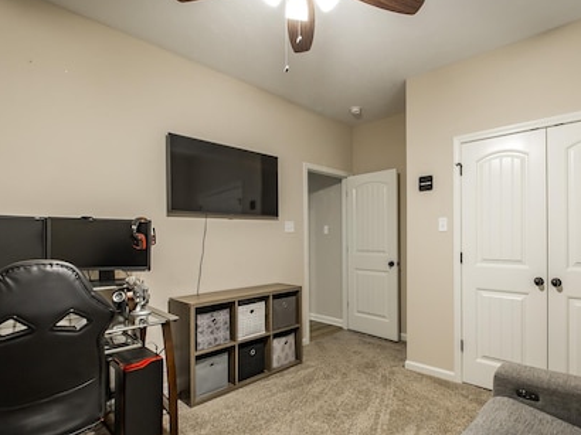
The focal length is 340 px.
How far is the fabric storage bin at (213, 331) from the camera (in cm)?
262.7
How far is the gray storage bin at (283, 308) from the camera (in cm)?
316.4
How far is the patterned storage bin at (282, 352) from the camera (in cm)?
315.8
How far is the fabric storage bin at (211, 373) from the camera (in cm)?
260.9
